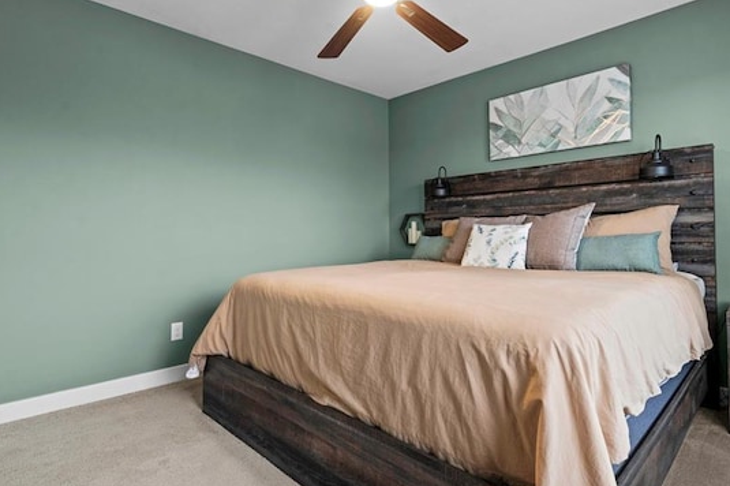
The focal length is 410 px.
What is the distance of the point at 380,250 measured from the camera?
4572 millimetres

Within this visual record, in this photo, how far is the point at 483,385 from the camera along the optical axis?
1233mm

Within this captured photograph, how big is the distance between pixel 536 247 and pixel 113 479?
8.56 ft

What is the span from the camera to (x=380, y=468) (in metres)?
1.46

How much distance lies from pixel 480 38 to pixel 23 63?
306 cm

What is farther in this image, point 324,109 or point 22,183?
point 324,109

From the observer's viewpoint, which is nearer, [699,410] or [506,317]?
[506,317]

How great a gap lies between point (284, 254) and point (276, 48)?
1.74 metres

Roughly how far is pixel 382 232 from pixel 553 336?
3.49m

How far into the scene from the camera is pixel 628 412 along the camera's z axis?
1278 millimetres

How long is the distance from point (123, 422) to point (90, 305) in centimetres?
79

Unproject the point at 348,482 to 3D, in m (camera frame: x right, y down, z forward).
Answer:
(-0.06, 0.89, 1.58)

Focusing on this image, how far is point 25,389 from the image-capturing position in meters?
2.45

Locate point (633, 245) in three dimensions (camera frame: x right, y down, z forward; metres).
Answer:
(1.57, 0.01, 2.42)

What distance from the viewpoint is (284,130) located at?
3.68 m

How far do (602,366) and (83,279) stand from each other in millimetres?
2859

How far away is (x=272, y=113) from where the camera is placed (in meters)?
3.58

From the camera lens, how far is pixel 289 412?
73.1 inches

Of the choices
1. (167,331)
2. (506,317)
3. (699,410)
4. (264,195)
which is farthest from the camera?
(264,195)

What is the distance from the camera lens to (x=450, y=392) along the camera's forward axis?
4.26 feet

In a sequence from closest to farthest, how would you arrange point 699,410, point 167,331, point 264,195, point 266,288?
point 266,288, point 699,410, point 167,331, point 264,195

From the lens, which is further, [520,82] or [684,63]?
[520,82]

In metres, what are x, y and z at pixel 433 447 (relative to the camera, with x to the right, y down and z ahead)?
(0.21, 0.64, 1.33)
